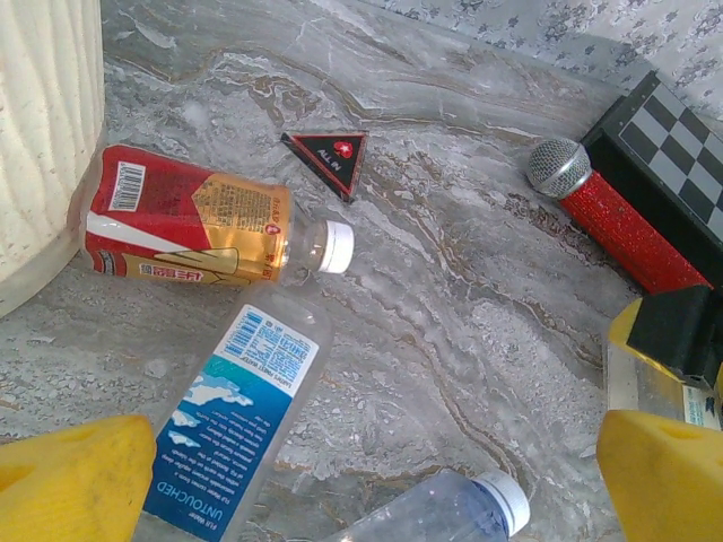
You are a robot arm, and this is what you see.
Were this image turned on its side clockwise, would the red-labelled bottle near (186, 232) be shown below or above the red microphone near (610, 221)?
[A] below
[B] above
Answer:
[B] above
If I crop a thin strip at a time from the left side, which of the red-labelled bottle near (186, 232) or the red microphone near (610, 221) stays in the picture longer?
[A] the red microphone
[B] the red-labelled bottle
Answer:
[A] the red microphone
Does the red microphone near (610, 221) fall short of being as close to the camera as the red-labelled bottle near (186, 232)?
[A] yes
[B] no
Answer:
[A] yes
